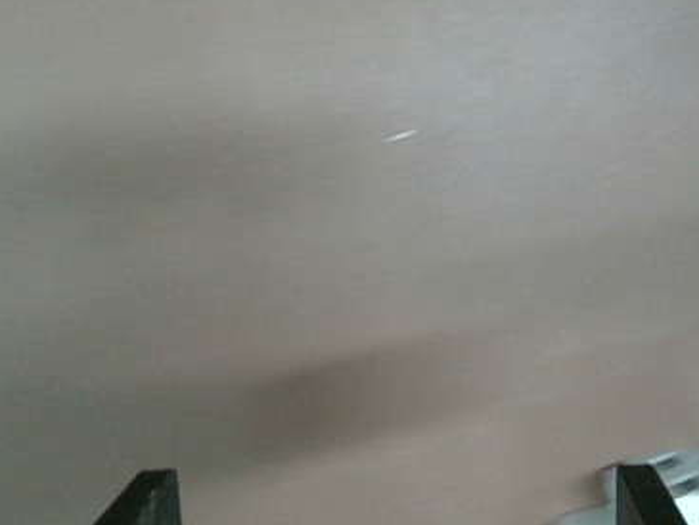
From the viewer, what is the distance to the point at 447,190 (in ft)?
0.860

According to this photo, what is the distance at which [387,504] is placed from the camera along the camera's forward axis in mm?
283

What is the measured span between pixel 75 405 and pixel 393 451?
0.368ft

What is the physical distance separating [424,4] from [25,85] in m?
0.134

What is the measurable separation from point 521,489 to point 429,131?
141mm

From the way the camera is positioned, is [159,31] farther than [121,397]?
No

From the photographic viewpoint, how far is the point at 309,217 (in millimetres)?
263

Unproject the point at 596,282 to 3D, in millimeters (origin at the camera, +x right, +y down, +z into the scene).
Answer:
(92, 8, 270)

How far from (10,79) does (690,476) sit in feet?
0.904

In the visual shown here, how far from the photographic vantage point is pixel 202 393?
0.896 feet

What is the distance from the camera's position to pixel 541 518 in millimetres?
286

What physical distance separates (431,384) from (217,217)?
0.097m

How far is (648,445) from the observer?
0.282m

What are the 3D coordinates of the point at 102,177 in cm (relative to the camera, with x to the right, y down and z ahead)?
(-8.2, -2.9, 25.8)

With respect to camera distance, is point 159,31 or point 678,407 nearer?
point 159,31

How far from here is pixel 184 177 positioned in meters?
0.259

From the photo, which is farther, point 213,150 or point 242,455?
point 242,455

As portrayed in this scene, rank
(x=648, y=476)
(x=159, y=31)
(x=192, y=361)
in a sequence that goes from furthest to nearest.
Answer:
(x=192, y=361), (x=159, y=31), (x=648, y=476)

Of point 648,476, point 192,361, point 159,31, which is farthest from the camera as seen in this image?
point 192,361

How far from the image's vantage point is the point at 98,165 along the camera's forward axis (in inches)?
10.14

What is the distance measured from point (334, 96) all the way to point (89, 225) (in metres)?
0.093

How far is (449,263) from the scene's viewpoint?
267mm

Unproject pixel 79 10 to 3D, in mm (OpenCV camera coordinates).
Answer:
(-87, -82, 248)
